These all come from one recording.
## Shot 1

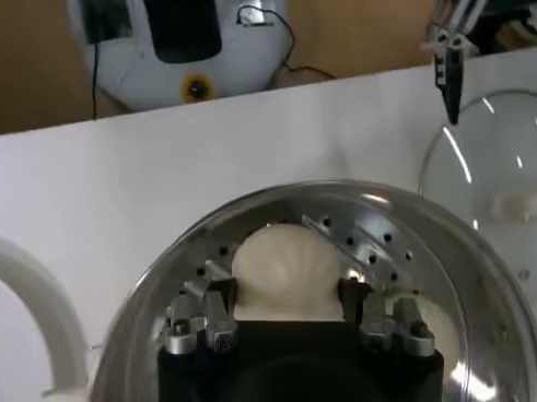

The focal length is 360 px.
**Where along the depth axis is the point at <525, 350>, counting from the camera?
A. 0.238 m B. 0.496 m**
A

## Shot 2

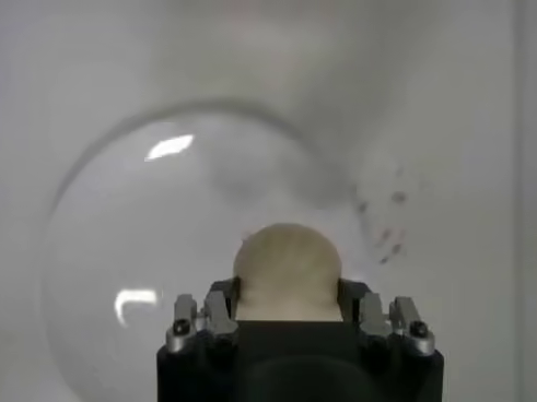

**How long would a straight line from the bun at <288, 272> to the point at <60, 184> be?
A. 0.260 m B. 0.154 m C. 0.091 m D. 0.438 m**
A

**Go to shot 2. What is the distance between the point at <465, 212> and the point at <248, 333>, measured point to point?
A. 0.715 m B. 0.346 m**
B

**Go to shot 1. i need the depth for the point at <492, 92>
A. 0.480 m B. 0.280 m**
A

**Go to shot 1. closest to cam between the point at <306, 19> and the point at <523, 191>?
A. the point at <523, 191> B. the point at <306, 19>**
A

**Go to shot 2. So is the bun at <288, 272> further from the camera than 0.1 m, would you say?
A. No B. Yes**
B

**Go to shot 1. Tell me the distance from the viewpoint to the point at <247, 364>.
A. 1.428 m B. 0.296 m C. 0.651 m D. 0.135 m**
D

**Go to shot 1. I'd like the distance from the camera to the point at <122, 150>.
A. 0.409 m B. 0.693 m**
A

